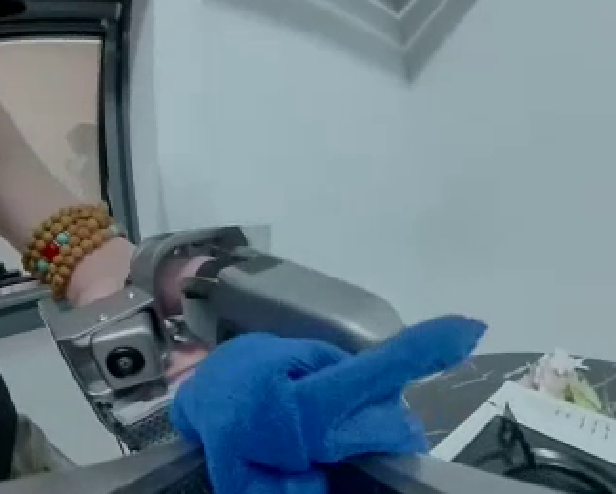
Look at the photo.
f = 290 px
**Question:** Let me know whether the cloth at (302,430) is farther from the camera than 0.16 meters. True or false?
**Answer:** false

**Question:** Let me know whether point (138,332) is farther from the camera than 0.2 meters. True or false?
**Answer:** false

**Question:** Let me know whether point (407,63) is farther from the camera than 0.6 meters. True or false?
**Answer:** true

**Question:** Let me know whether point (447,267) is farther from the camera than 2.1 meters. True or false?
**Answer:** false

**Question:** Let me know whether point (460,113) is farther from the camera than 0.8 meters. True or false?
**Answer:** true

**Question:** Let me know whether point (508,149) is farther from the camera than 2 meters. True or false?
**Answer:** false

